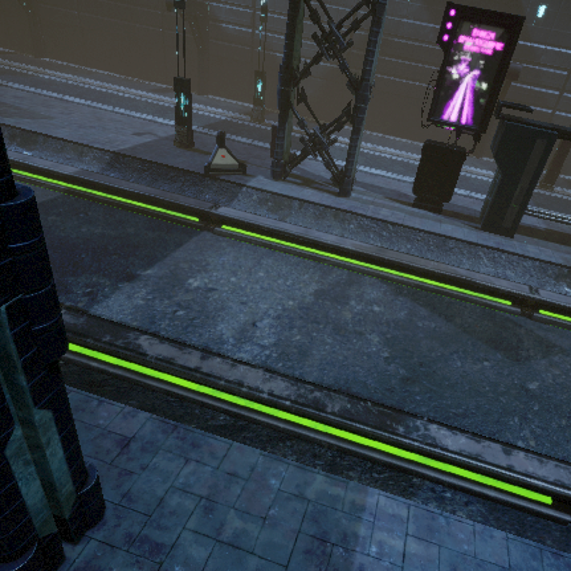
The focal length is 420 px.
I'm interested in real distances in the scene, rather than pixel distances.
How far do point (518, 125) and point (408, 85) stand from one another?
14063 millimetres

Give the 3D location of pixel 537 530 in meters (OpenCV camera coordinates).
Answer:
(3.88, 3.78, 5.91)

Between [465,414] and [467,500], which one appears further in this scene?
[465,414]

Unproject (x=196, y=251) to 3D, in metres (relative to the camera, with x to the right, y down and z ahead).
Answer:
(-2.53, -0.96, 12.89)

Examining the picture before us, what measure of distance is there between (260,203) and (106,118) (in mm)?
9895

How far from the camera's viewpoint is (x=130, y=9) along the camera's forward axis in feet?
94.5

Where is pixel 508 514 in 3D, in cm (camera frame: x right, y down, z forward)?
(355, 366, 618)

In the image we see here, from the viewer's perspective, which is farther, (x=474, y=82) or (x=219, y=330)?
(x=474, y=82)

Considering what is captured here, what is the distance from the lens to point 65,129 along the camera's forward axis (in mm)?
18003

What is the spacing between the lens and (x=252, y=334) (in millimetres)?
9721

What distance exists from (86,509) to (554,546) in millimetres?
6243

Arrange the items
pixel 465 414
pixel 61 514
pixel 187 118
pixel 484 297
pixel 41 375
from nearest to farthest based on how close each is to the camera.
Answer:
pixel 41 375 < pixel 61 514 < pixel 465 414 < pixel 484 297 < pixel 187 118

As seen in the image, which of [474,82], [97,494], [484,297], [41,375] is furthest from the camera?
[474,82]

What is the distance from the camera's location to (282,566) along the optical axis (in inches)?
176

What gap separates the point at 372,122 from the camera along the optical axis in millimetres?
26659

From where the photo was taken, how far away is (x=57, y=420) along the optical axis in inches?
149

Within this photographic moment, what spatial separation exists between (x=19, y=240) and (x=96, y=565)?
3477mm

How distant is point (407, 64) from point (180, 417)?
958 inches

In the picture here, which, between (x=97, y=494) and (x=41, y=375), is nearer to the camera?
(x=41, y=375)

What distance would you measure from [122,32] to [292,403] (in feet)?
101

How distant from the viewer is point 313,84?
27.0 m

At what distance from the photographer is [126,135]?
18387mm

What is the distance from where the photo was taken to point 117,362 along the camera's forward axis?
823 centimetres
